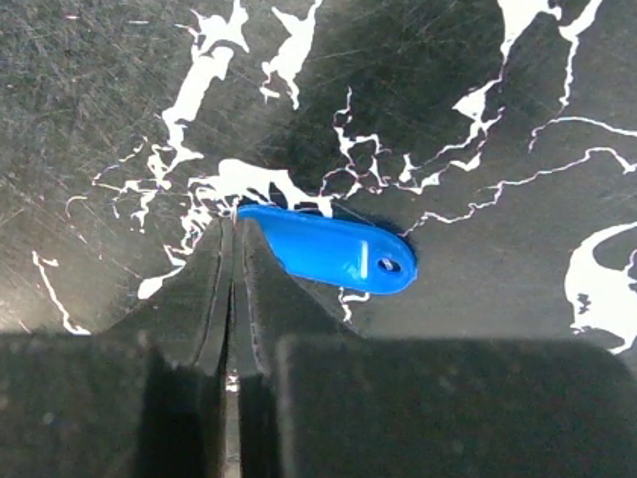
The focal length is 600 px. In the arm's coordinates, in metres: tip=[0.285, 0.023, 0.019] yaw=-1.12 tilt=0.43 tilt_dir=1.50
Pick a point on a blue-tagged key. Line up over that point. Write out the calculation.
Blue-tagged key: at (346, 254)
Where the gripper would land: (245, 212)
Gap right in the picture ≈ 0.028 m
Gap up in the picture ≈ -0.001 m
Picture right, in the arm's axes = (cos(yaw), sin(yaw)) = (cos(-1.12), sin(-1.12)) = (0.436, -0.900)
Picture up, in the arm's axes = (-sin(yaw), cos(yaw)) = (0.900, 0.436)
Move = gap right · picture right + gap up · picture up = 0.028 · (0.436, -0.900) + (-0.001) · (0.900, 0.436) = (0.011, -0.026) m
Target = tip + move = (0.285, 0.023) + (0.011, -0.026) = (0.296, -0.003) m
Length of the move = √(0.011² + (-0.026)²) = 0.028 m
Already lined up (within 0.02 m)? 0.028 ≥ 0.02, so no
